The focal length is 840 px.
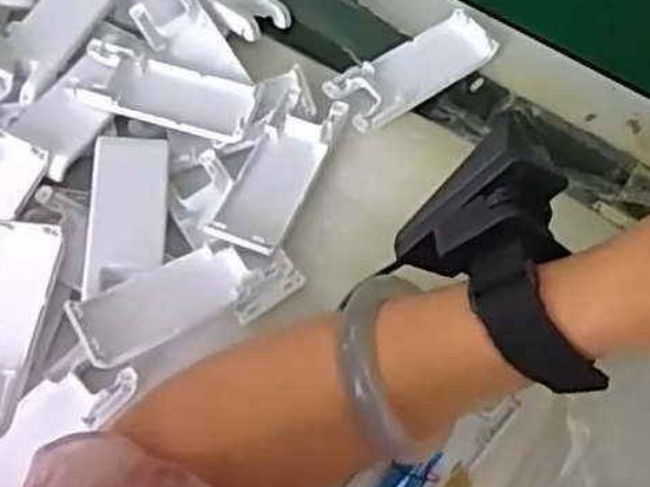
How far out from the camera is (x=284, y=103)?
1.589 feet

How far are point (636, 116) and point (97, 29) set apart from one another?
32.6cm

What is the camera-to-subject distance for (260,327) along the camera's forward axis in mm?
437

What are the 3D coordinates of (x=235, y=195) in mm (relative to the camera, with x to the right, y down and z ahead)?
(-46, -26, 460)

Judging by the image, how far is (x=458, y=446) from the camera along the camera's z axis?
1.305 ft

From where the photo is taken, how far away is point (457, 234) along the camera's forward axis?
310 mm

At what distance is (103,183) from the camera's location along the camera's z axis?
470 millimetres

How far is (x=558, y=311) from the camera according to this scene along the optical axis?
28.2cm

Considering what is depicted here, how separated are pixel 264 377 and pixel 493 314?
6.83 inches

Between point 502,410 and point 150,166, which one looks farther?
point 150,166

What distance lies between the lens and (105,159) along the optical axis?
0.473 meters

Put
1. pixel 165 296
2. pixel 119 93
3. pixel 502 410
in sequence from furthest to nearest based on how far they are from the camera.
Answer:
pixel 119 93 > pixel 165 296 > pixel 502 410

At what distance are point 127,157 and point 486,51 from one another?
0.707 feet

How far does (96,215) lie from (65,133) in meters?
0.051

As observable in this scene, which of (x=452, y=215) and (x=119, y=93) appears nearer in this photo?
(x=452, y=215)

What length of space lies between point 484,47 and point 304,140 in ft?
0.409

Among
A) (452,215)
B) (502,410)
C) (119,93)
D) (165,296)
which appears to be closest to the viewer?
(452,215)

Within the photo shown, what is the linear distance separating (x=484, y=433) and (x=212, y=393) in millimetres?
133

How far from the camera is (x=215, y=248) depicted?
455 millimetres

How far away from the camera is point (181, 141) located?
49.1 centimetres

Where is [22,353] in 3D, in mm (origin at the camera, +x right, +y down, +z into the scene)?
(-146, 53, 442)

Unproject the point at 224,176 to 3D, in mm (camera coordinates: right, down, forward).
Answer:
(-55, -38, 484)

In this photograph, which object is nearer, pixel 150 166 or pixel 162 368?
pixel 162 368
